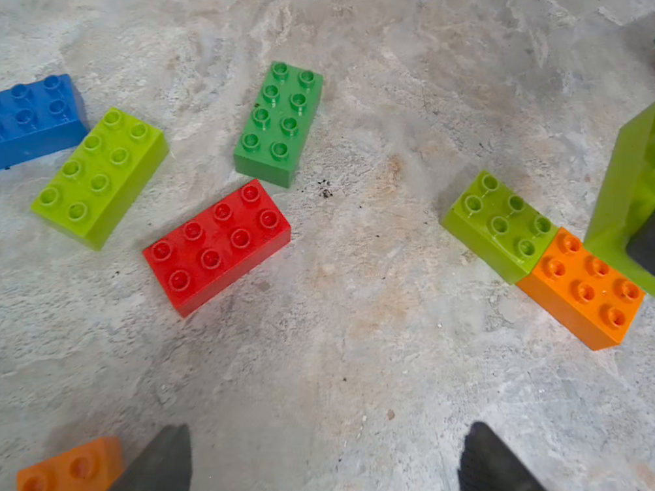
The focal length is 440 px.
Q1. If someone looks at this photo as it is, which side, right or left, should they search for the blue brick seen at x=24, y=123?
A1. Left.

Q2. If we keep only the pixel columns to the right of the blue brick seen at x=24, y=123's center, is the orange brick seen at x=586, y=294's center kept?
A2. Yes.

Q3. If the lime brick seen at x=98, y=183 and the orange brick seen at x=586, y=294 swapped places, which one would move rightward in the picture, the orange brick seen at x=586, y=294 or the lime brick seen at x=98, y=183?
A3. The lime brick.

